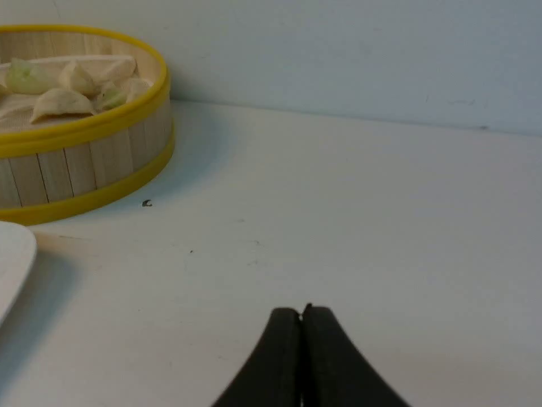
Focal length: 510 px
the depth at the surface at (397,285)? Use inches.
~14.0 inches
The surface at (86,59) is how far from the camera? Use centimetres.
~54.7 centimetres
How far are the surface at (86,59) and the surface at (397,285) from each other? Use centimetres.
~39.9 centimetres
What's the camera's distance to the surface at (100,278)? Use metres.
~0.360 metres
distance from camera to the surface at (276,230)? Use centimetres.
~40.4 centimetres
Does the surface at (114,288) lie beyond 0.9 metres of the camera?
No
